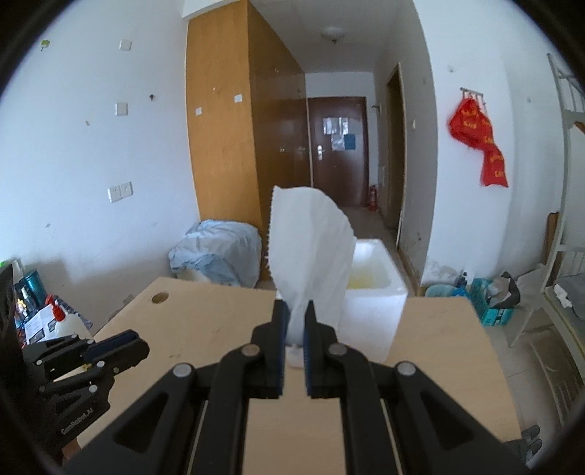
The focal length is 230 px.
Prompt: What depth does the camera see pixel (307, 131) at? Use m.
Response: 3.40 metres

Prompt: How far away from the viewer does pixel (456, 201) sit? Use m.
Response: 1.20 metres

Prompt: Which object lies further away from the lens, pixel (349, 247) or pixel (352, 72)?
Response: pixel (352, 72)

